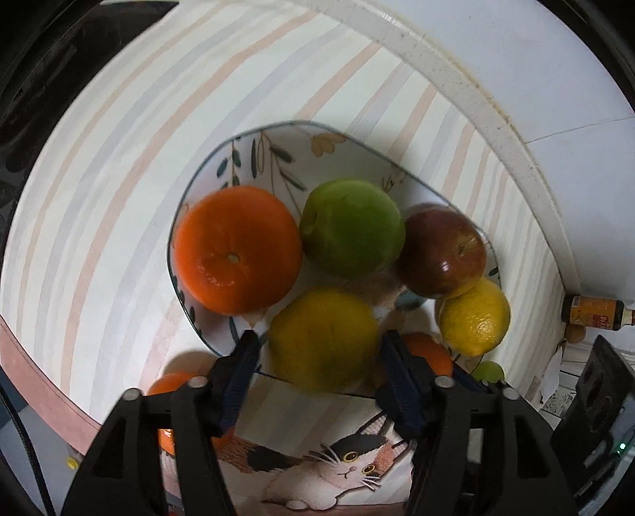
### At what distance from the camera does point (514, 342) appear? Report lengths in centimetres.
Close to 25.5 centimetres.

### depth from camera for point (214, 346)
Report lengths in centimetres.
Point (214, 346) sits about 12.4 centimetres away.

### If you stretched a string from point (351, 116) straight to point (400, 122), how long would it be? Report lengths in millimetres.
50 millimetres or so.

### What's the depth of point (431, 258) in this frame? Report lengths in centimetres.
Depth: 13.2 centimetres.

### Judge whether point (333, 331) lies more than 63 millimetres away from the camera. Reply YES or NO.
YES

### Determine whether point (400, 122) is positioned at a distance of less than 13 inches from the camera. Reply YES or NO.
YES

